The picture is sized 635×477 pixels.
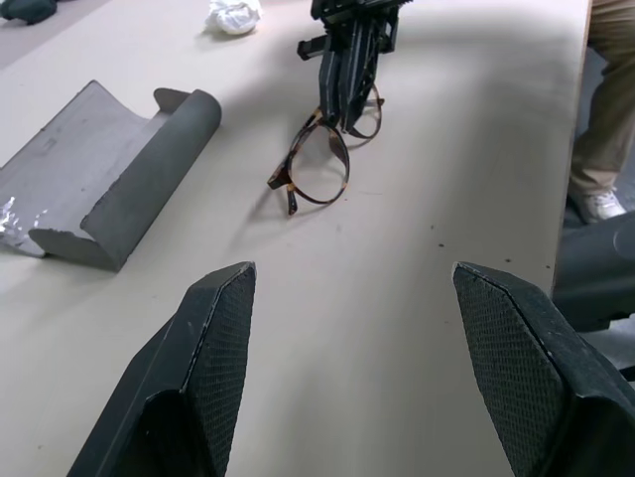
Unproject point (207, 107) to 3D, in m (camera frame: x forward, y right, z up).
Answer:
(0.296, -0.083, 0.102)

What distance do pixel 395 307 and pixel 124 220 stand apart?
16.7 centimetres

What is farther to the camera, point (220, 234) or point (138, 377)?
point (220, 234)

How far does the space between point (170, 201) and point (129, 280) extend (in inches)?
2.54

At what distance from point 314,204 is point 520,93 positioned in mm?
183

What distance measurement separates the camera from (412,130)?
27.7 centimetres

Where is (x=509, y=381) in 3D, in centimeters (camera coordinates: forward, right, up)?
(7.4, 3.7, -2.6)

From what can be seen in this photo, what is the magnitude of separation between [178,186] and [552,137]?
0.258m

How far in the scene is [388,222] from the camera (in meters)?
0.231

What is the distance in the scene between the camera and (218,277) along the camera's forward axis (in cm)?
8.6

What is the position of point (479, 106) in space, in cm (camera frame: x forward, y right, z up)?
(28.6, 12.0, 10.0)

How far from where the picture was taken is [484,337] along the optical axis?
86mm

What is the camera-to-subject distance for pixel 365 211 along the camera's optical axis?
0.781 ft

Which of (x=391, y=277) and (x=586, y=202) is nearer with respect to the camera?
(x=391, y=277)

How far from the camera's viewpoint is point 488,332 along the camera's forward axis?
0.084 metres

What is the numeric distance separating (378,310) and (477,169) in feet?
0.391

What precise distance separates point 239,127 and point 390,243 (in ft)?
0.536

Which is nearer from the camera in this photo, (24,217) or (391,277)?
(391,277)

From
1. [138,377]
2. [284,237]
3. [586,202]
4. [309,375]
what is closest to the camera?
[138,377]

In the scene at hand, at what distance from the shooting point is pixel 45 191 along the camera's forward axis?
292mm

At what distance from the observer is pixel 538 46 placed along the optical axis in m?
0.327

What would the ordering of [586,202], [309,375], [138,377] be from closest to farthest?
[138,377], [309,375], [586,202]

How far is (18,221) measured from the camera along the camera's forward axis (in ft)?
0.903
